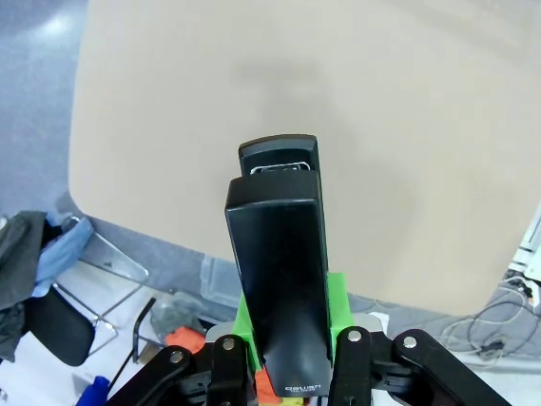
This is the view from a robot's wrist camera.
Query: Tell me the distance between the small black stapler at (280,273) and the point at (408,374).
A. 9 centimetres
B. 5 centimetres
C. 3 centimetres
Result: B.
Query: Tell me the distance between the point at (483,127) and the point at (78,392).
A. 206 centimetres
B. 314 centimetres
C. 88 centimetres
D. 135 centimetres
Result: B.
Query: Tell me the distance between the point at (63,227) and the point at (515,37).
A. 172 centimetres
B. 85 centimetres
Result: A.
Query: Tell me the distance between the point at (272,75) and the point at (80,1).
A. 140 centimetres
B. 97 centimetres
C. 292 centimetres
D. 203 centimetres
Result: A.
